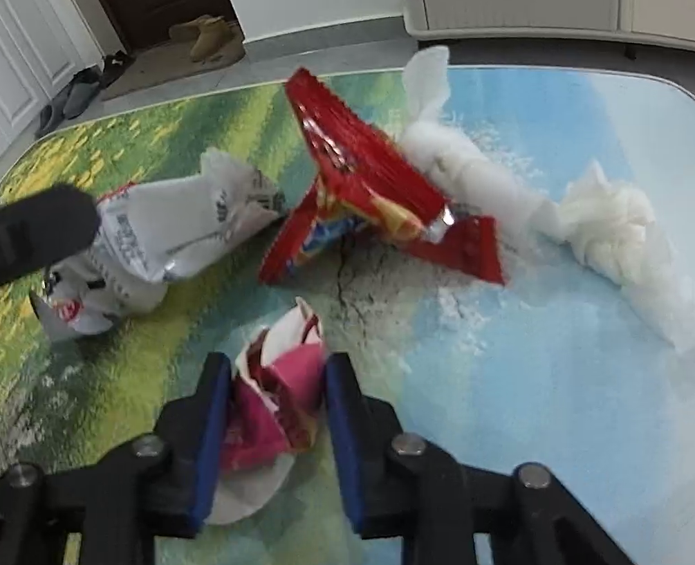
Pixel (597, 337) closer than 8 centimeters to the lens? no
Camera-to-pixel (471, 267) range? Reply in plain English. As far as I can tell, pixel (471, 267) is 14.8 centimeters from the camera.
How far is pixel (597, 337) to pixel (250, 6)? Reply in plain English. Taking depth into account, pixel (597, 337) and pixel (250, 6) are 151.3 centimeters apart.
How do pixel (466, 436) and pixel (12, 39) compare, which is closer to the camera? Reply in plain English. Looking at pixel (466, 436) and pixel (12, 39), the camera sits closer to pixel (466, 436).
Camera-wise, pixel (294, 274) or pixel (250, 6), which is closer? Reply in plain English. Measured from the camera, the closer of pixel (294, 274) and pixel (250, 6) is pixel (294, 274).
